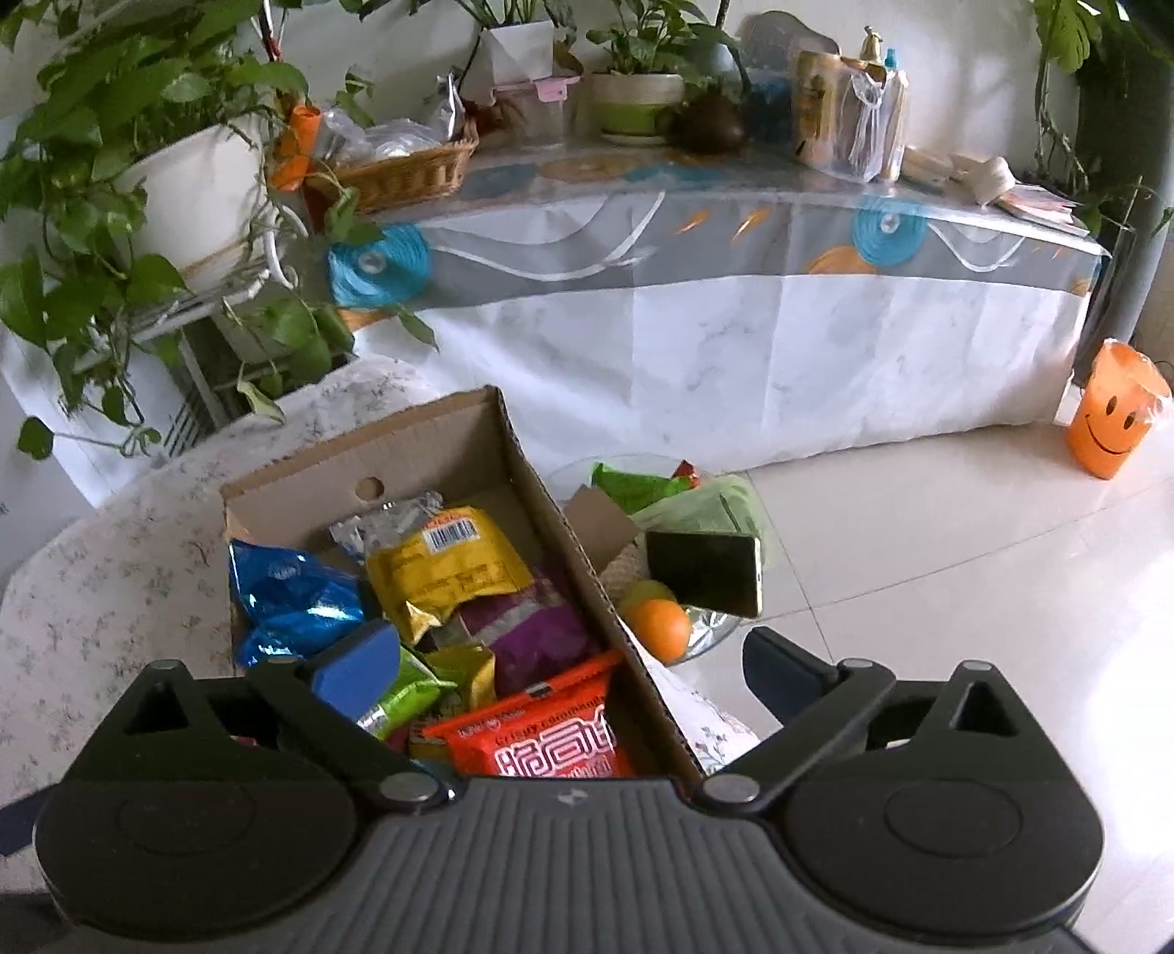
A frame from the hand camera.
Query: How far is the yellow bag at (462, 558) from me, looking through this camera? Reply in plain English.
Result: Roughly 27.9 centimetres.
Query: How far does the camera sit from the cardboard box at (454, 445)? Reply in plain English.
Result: Around 33.9 centimetres.
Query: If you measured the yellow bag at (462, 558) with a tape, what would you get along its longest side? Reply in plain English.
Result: I'd say 7.8 centimetres.
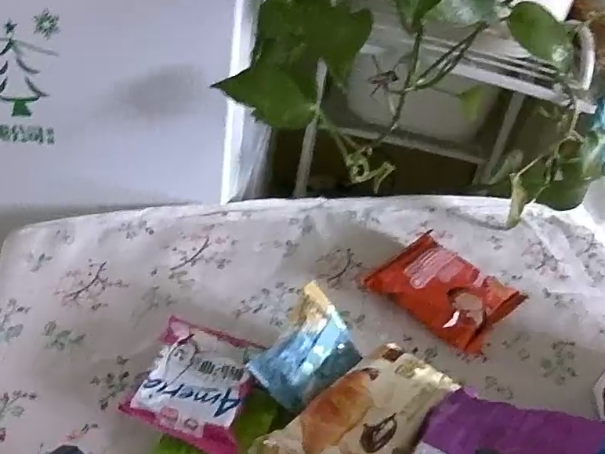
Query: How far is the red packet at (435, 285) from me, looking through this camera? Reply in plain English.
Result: Roughly 41.1 centimetres.
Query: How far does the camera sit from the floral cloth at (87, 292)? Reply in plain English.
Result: Around 40.8 centimetres.
